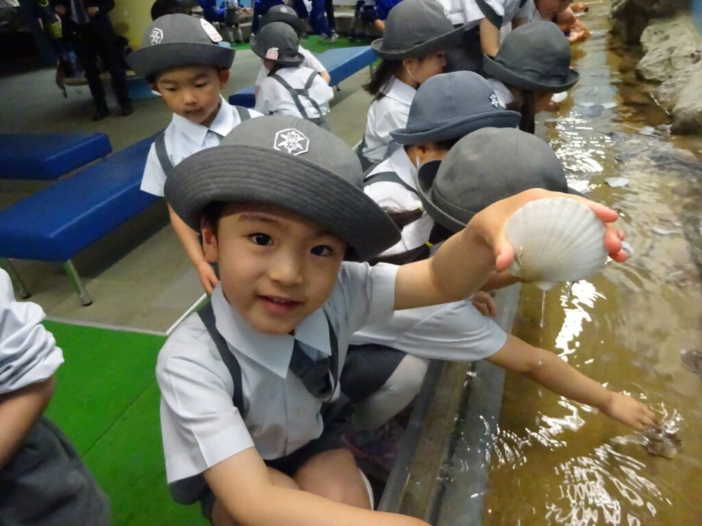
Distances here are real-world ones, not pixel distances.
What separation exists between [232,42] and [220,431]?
9.22 metres

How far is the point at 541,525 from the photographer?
1.11 metres

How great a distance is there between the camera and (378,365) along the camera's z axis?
4.20 ft

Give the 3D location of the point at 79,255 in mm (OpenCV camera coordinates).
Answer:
(-1516, -40, 2871)

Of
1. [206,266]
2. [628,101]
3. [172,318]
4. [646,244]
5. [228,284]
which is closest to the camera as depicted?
[228,284]

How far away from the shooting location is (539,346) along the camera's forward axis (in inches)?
60.6

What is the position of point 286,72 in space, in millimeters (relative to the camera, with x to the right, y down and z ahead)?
(-382, -1125, 3025)

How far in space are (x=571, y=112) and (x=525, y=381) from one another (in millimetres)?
2321

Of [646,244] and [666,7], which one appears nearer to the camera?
[646,244]

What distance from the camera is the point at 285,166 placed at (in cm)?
68

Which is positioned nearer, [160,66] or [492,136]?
[492,136]

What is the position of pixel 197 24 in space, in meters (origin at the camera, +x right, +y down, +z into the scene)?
(-0.49, -0.76, 1.65)

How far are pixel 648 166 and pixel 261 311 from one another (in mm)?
2318

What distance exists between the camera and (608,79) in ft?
12.2

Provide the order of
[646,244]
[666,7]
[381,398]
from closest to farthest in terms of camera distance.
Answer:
[381,398], [646,244], [666,7]

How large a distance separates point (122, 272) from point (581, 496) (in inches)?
91.6

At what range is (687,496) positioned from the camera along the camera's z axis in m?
1.12

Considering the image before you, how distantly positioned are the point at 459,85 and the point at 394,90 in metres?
0.74

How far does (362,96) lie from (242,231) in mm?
4718

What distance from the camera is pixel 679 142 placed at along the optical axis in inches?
104

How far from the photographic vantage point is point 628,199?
7.18ft

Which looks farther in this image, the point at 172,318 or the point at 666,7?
the point at 666,7

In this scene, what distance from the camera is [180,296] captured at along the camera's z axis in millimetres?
2391
